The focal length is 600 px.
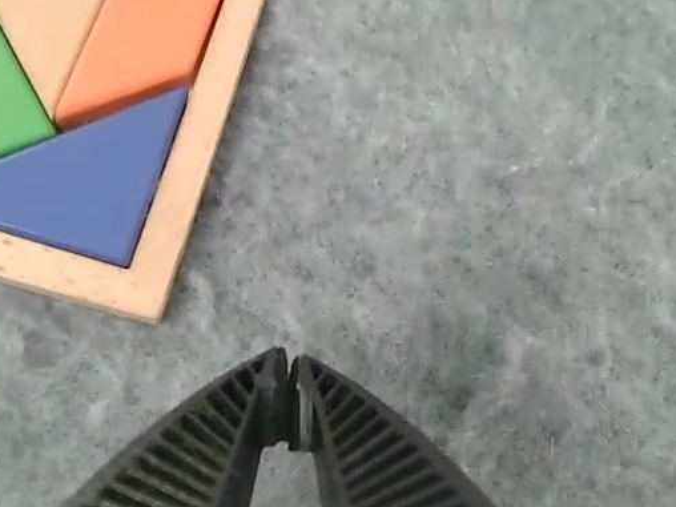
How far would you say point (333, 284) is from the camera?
6.25 inches

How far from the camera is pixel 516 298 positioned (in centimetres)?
17.3

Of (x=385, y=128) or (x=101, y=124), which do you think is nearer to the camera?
(x=101, y=124)

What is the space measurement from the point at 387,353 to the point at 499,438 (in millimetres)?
38

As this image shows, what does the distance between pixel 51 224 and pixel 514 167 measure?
129 millimetres

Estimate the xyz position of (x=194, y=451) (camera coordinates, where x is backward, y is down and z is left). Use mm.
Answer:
(-94, 31, 23)

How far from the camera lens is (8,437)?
129mm

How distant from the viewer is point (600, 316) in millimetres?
180

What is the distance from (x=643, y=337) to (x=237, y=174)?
0.13m

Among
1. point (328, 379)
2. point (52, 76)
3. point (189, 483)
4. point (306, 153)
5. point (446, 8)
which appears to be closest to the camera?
point (189, 483)

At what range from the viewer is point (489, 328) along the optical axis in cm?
16.9

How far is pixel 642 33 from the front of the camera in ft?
0.69

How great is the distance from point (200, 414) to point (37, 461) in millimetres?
53

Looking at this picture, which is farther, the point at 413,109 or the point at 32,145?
the point at 413,109

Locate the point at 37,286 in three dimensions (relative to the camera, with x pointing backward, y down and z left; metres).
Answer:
(-0.130, 0.007, 0.065)

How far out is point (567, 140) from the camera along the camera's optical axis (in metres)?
0.19

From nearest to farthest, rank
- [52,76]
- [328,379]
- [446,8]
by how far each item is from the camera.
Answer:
[328,379] → [52,76] → [446,8]

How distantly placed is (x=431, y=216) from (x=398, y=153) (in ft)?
0.07

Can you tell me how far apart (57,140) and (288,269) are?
63 mm

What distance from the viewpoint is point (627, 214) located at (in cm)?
19.1

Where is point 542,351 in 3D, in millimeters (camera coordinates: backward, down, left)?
(-171, 28, -57)

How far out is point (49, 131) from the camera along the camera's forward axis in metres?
0.14
